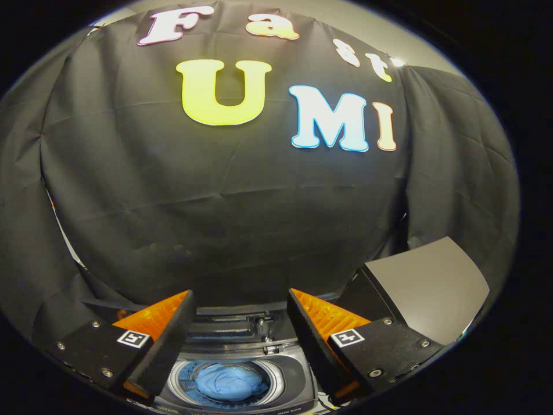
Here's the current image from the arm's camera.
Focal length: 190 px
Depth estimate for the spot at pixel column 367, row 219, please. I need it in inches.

37.5 inches

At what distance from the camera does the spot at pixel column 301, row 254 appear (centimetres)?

87.8 centimetres

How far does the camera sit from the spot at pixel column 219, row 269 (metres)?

0.734 metres

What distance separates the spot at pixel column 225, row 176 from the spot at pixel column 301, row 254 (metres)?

0.540 metres

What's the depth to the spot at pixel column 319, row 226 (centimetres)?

85.3 centimetres

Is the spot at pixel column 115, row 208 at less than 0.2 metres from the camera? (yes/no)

no

